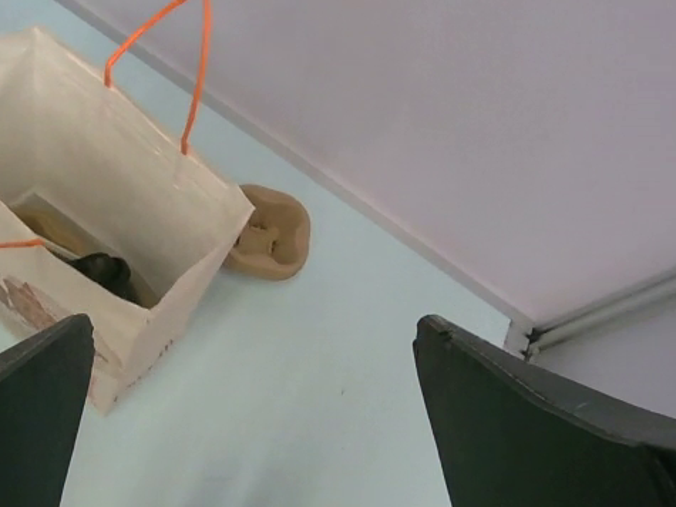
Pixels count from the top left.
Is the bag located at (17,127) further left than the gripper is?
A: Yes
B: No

A

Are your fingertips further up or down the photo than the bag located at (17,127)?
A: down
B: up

A

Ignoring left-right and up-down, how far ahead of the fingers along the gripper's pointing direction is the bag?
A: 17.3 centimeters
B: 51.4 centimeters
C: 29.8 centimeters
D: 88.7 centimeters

C

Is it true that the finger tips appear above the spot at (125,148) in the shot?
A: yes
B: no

B

